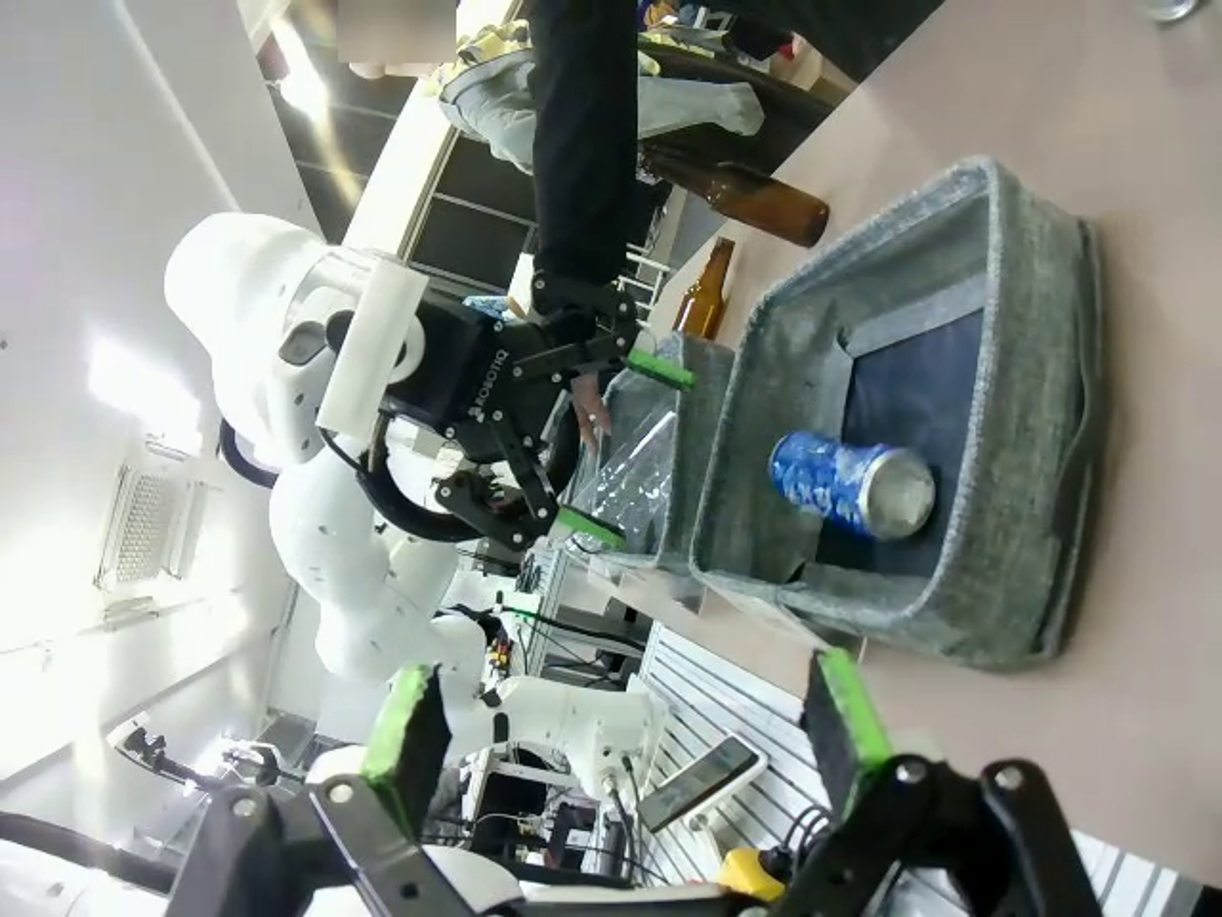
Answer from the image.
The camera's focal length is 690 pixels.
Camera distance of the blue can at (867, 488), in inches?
14.3 in
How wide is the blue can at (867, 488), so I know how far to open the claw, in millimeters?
47 mm
